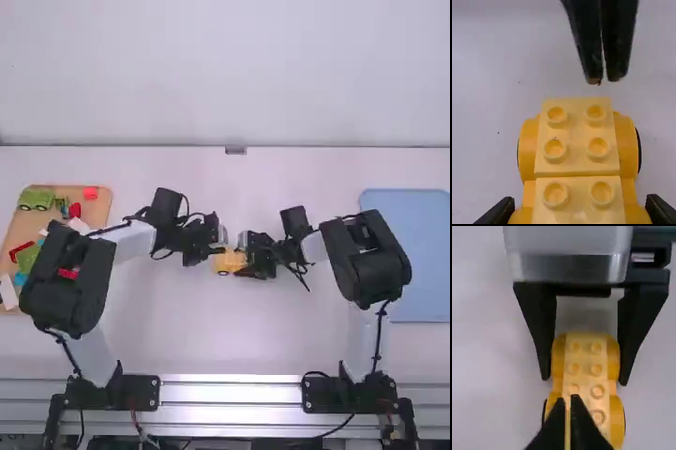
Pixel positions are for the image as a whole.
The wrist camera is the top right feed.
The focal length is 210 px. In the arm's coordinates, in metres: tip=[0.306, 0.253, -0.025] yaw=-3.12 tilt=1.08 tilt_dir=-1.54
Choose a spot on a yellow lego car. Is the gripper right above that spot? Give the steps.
Yellow lego car: pixel (576, 137)
Where the gripper would land: (582, 208)
Gap right in the image ≈ -0.002 m
Gap up in the image ≈ 0.022 m
Image right, in the arm's axes = (cos(yaw), sin(yaw)) = (cos(-3.12), sin(-3.12)) = (-1.000, -0.022)
Image up, in the arm's axes = (-sin(yaw), cos(yaw)) = (0.022, -1.000)
Move = gap right × image right + gap up × image up = -0.002 × (-1.000, -0.022) + 0.022 × (0.022, -1.000) = (0.002, -0.022) m
New position = tip + move = (0.306, 0.253) + (0.002, -0.022) = (0.308, 0.231) m
Distance to move = √(0.002² + (-0.022)²) = 0.022 m
Lined up (within 0.02 m)? 0.022 ≥ 0.02, so no
